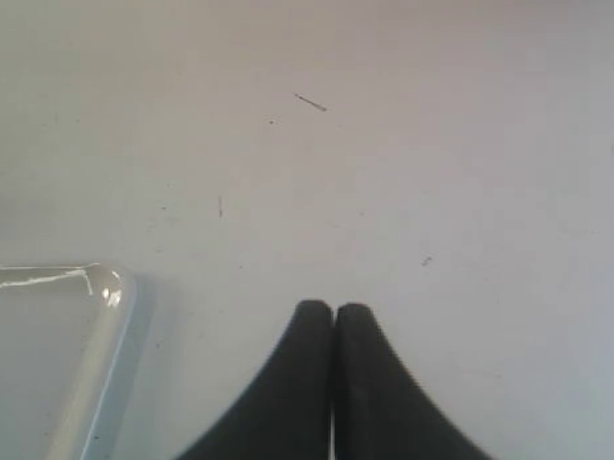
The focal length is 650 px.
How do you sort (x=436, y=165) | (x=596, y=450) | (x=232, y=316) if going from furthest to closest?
(x=436, y=165), (x=232, y=316), (x=596, y=450)

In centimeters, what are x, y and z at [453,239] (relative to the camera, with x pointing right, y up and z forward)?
(8.1, -0.5, 36.2)

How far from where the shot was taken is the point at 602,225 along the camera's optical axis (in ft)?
1.175

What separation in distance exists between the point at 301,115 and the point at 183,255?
0.491ft

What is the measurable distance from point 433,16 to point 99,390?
1.368ft

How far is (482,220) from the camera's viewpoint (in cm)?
37.1

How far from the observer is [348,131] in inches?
17.61

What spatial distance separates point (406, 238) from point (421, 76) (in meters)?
0.178

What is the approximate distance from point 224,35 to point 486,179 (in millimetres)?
294

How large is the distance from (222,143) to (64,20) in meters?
0.285

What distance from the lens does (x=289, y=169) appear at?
0.422 m

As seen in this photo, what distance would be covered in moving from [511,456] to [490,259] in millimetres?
108

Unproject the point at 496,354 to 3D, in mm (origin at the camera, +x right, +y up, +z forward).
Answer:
(88, -58, 307)

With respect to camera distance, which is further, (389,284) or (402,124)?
(402,124)

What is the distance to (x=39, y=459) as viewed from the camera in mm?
294

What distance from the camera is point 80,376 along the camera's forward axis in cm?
32.3

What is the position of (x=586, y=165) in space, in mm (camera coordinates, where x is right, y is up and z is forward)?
(172, 39, 395)

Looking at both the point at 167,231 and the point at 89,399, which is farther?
the point at 167,231

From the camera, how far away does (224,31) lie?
58.1 cm

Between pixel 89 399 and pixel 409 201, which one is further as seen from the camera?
pixel 409 201

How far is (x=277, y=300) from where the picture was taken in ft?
1.129

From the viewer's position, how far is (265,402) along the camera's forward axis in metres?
0.086

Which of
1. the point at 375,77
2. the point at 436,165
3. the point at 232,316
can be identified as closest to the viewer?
the point at 232,316
